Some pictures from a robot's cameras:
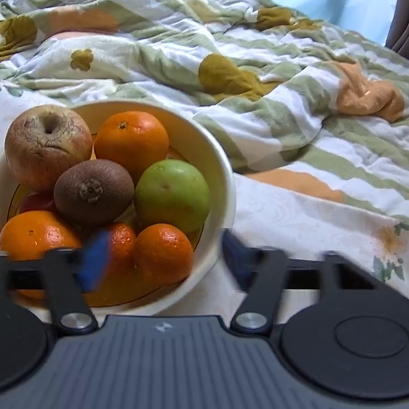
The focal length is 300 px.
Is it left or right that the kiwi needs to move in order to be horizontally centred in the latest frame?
right
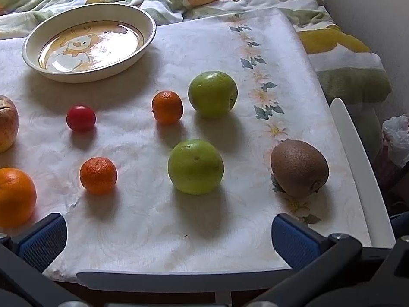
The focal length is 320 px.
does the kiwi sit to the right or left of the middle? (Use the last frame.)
right
